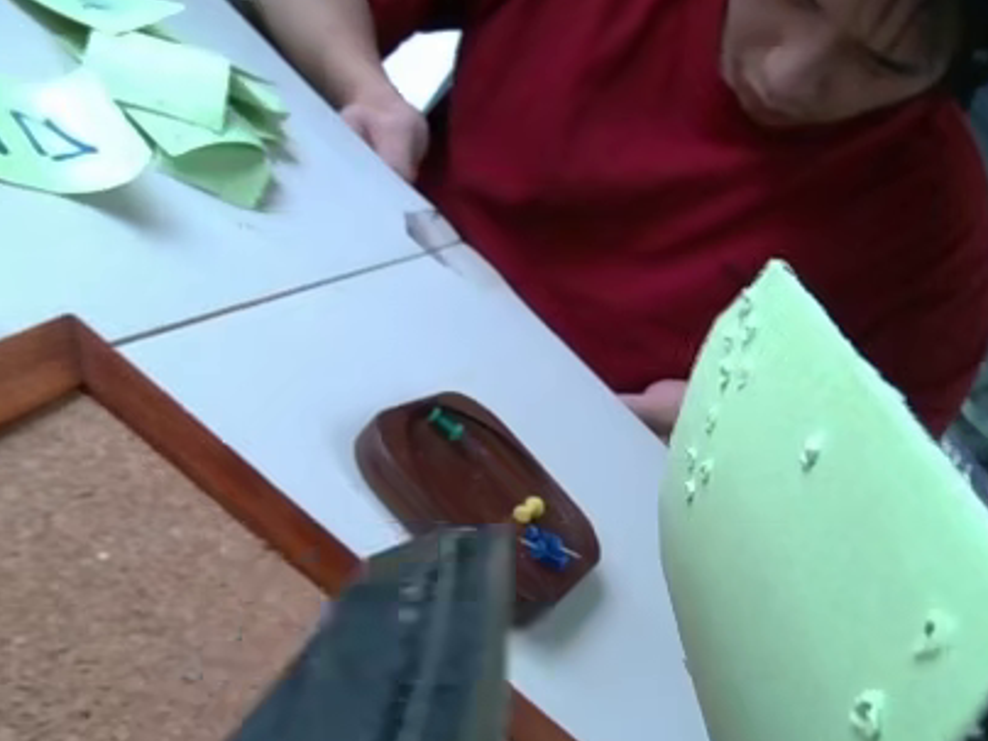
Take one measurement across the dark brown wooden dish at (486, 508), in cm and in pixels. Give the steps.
Physical size ≈ 8.9 cm
Endpoints: (386, 408), (568, 590)
Size in the image = √((568 − 386)² + (590 − 408)²) = 257 px
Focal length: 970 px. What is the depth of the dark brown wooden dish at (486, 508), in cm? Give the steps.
Depth = focal length × physical size / size in the image = 970 × 8.9 / 257 = 33.6 cm
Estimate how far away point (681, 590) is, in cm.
10.4
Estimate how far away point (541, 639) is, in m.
0.320
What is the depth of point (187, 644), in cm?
20.1
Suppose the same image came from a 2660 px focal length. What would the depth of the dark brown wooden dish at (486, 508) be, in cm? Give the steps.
Depth = focal length × physical size / size in the image = 2660 × 8.9 / 257 = 92.1 cm
